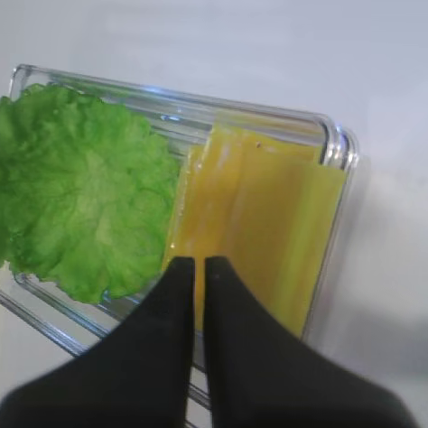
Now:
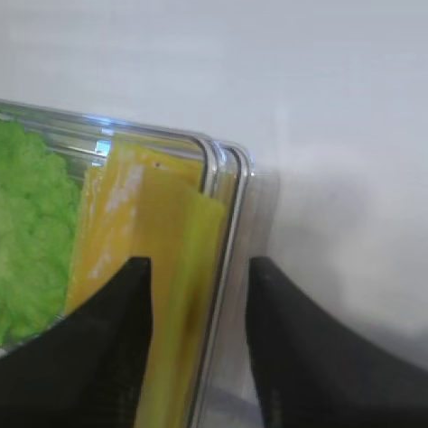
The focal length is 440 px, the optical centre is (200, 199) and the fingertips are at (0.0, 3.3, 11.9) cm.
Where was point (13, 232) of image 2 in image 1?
[115, 203]
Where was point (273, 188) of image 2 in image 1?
[364, 174]
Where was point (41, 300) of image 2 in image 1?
[138, 264]
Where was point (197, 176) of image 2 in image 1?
[315, 153]
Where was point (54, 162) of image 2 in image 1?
[156, 141]
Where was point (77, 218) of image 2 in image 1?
[175, 193]
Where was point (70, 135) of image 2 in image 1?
[170, 118]
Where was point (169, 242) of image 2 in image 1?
[277, 219]
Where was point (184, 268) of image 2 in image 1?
[297, 242]
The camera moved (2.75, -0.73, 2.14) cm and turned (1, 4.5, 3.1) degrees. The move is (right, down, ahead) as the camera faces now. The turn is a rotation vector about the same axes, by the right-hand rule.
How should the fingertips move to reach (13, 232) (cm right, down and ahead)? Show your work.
Match in image 1: (115, 203)
Lens distortion: small
Corrected for the turn = (115, 203) rotated by (-1, -4.5, -3.1) degrees = (79, 216)
Shift in x = 79 - 13 = 66 px
Pixels from centre = 79 - 200 = -121 px
Depth = (focal length × move right - pixels from centre × move ahead) / shift = (440 × 2.75 - (-121) × 2.14) / 66 = (1210 - (-258.94)) / 66 = 1468.94 / 66 = 22.3 cm
Right of the camera = (x - centre x) × depth / focal length = (13 - 200) × 22.3 / 440 = -9.5 cm
Down from the camera = (y - centre y) × depth / focal length = (232 - 199) × 22.3 / 440 = 1.7 cm
From the fingertips = (right, down, depth) - fingertips = (-9.5, 1.7, 22.3) - (0.0, 3.3, 11.9) = (-9.5, -1.6, 10.4) cm
Is that point where the fingertips would close? no
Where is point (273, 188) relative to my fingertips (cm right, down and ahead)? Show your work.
Match in image 1: (364, 174)
Lens distortion: small
Corrected for the turn = (364, 174) rotated by (-1, -4.5, -3.1) degrees = (324, 175)
Shift in x = 324 - 273 = 51 px
Pixels from centre = 324 - 200 = 124 px
Depth = (focal length × move right - pixels from centre × move ahead) / shift = (440 × 2.75 - 124 × 2.14) / 51 = (1210 - 265.36) / 51 = 944.64 / 51 = 18.5 cm
Right of the camera = (x - centre x) × depth / focal length = (273 - 200) × 18.5 / 440 = 3.1 cm
Down from the camera = (y - centre y) × depth / focal length = (188 - 199) × 18.5 / 440 = -0.5 cm
From the fingertips = (right, down, depth) - fingertips = (3.1, -0.5, 18.5) - (0.0, 3.3, 11.9) = (3.1, -3.8, 6.6) cm
Is that point where the fingertips would close? no
